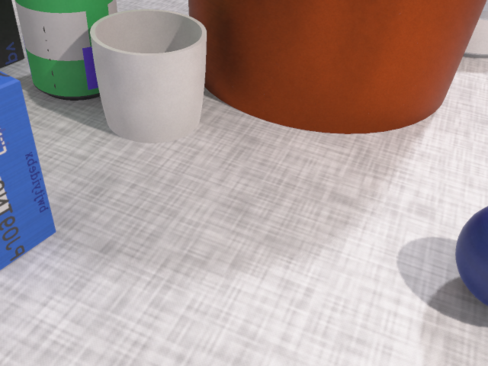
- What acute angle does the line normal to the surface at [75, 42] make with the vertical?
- 90°
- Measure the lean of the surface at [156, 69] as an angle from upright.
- 0°
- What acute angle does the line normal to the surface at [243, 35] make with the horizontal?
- 3°
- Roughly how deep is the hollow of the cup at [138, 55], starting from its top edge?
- 4.9cm
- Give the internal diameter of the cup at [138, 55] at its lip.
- 5.3cm
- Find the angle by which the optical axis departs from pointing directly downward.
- 51°
